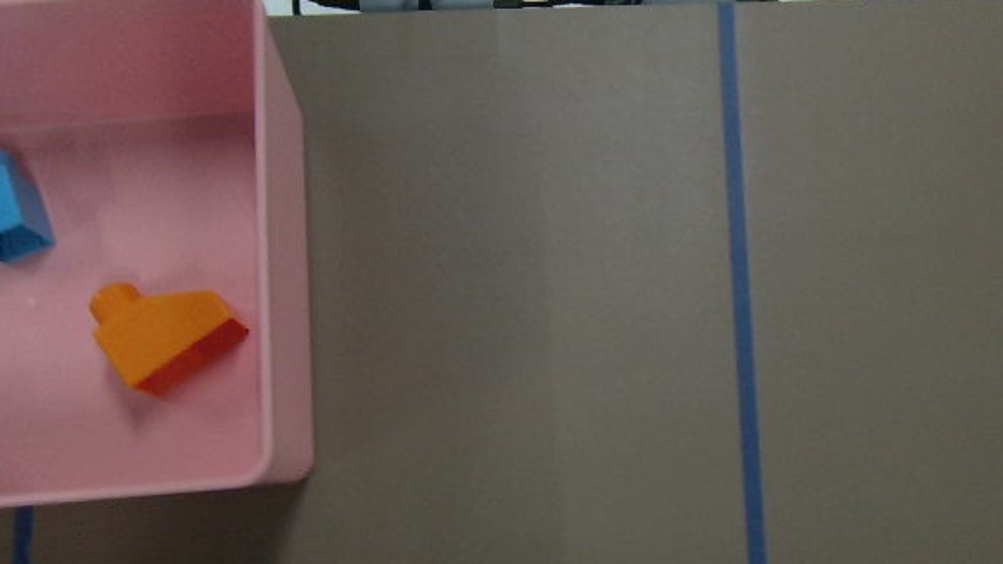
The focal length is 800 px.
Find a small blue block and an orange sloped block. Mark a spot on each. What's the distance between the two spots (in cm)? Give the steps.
Small blue block: at (18, 215), depth: about 42.7 cm
Orange sloped block: at (156, 338), depth: about 41.4 cm
Difference in the image plane: about 10.5 cm
Depth difference = 42.7 - 41.4 = 1.3 cm
Straight-line distance = sqrt(difference in the image plane^2 + depth difference^2) = sqrt(10.5^2 + 1.3^2) = 10.6 cm
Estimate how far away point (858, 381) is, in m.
0.449
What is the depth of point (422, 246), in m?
0.460
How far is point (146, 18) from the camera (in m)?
0.393
